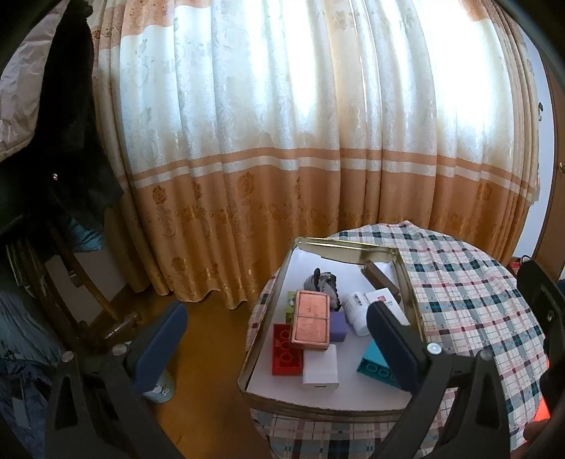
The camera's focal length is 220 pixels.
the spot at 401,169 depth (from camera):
56 cm
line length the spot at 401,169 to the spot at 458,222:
38 cm
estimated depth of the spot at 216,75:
52 cm
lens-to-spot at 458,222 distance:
63 cm
